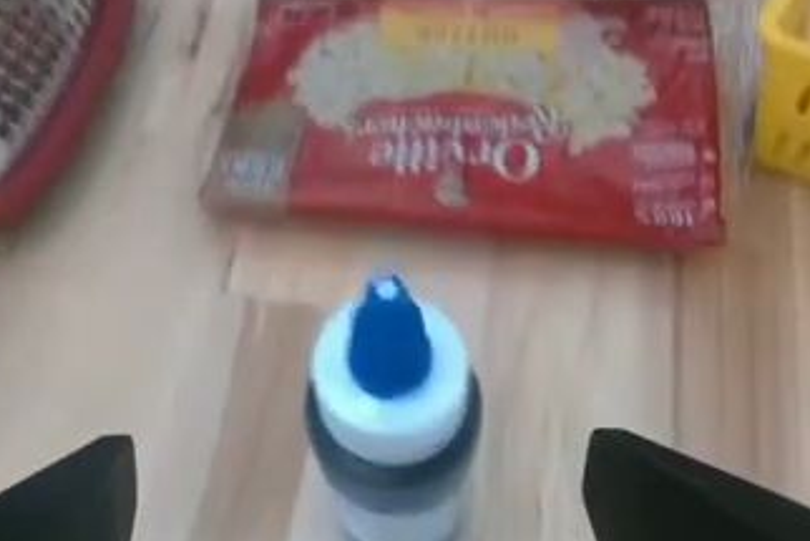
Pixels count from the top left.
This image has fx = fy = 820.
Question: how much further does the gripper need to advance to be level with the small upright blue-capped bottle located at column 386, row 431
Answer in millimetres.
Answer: About 27 millimetres

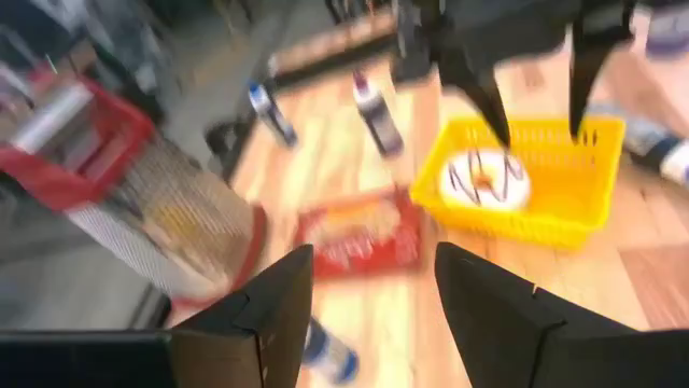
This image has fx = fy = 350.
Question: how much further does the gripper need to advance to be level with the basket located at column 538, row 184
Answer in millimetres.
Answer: About 230 millimetres

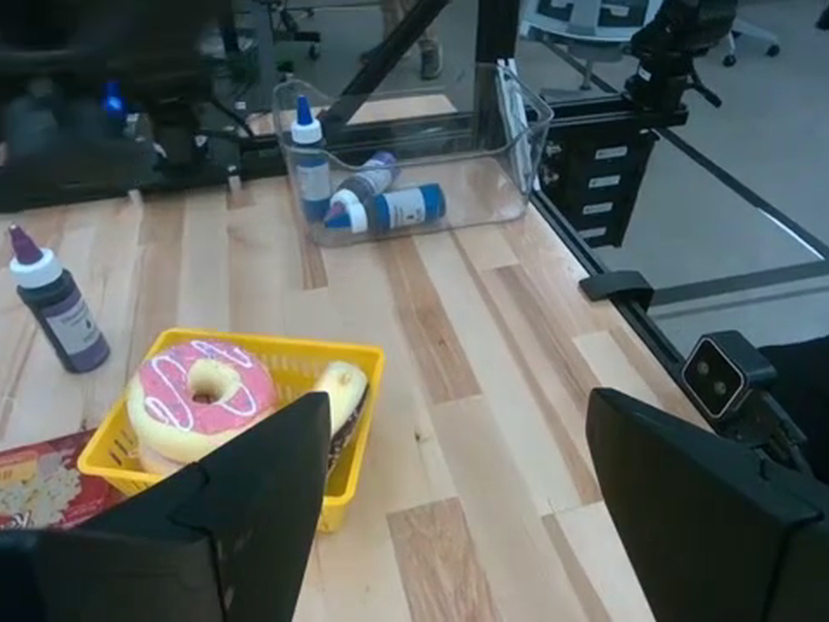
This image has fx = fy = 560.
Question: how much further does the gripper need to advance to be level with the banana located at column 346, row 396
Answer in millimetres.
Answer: About 178 millimetres

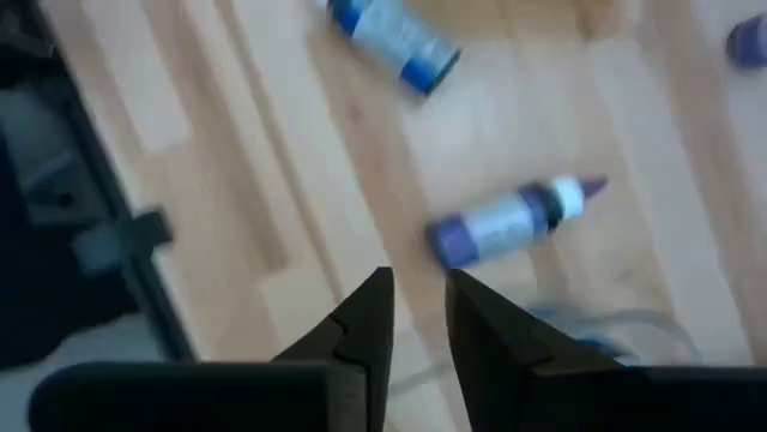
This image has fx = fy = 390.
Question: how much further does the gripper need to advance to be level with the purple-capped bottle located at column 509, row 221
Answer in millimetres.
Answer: About 119 millimetres

